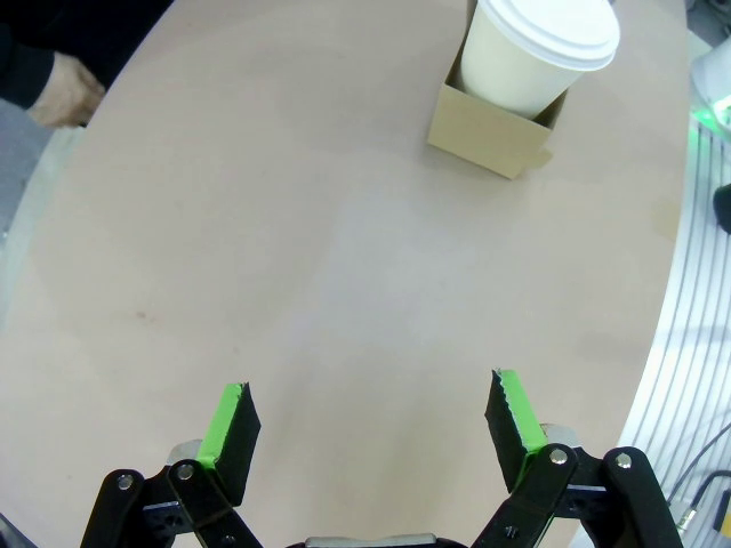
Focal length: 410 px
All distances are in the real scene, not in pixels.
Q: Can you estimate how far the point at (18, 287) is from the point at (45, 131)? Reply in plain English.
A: The segment joining the point at (45, 131) and the point at (18, 287) has a length of 1.658 metres.
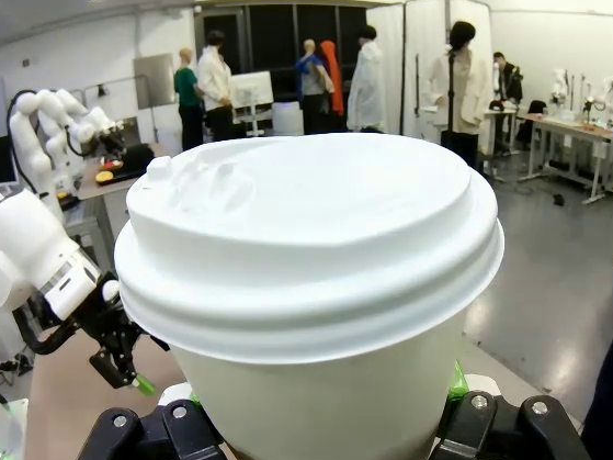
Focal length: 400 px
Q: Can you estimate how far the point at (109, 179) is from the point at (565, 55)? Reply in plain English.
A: The segment joining the point at (565, 55) and the point at (109, 179) has a length of 5.632 metres.
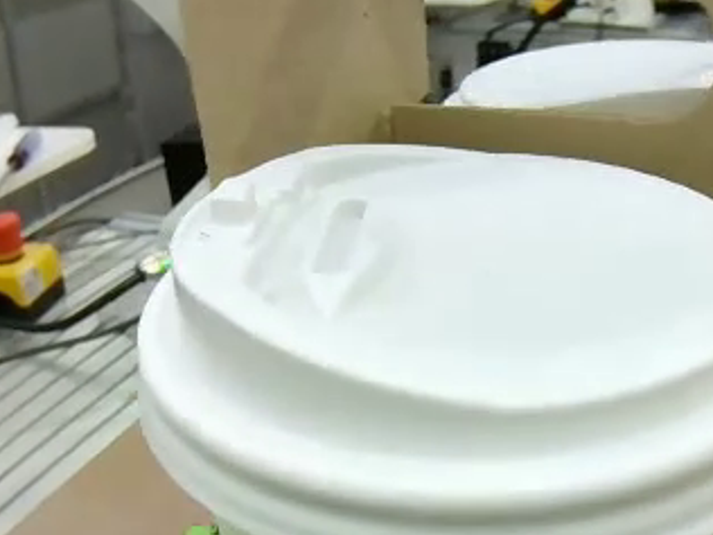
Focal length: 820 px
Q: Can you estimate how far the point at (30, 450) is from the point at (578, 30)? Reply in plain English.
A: The segment joining the point at (578, 30) and the point at (30, 450) has a length of 1.747 metres.
